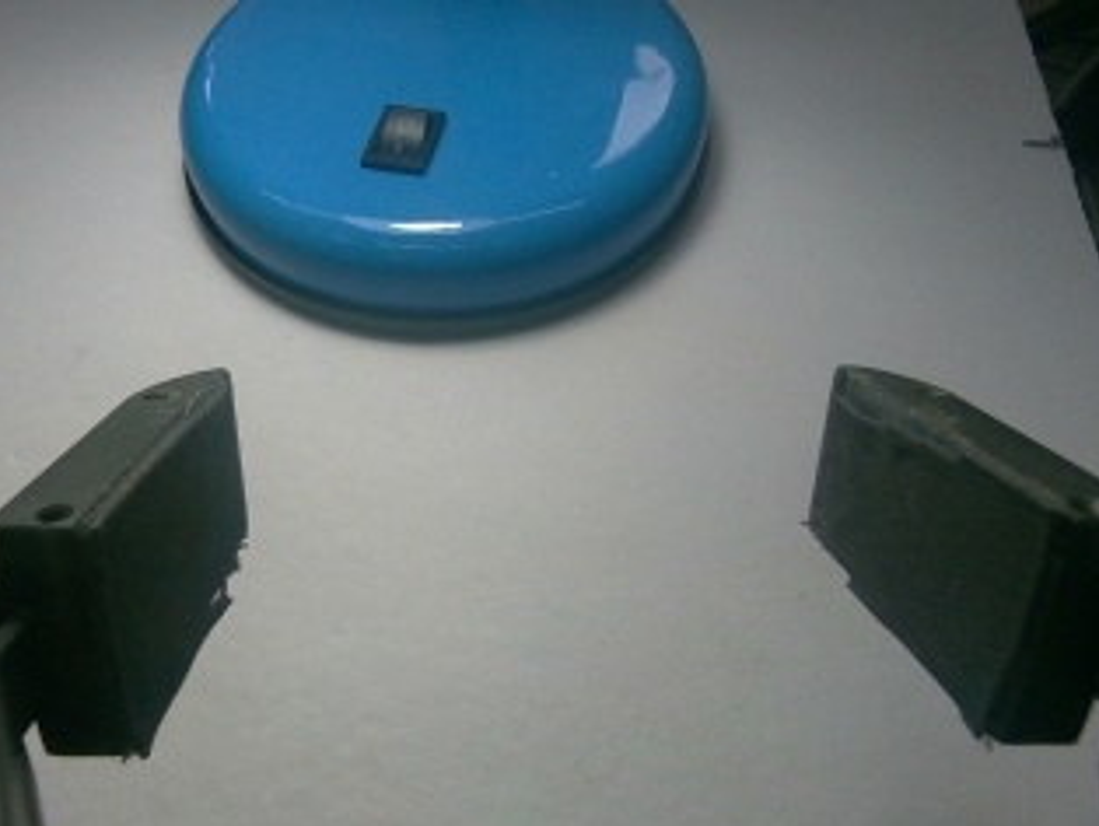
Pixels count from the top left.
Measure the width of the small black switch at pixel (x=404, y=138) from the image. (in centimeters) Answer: 1.5
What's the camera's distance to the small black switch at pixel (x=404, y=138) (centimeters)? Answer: 17.8
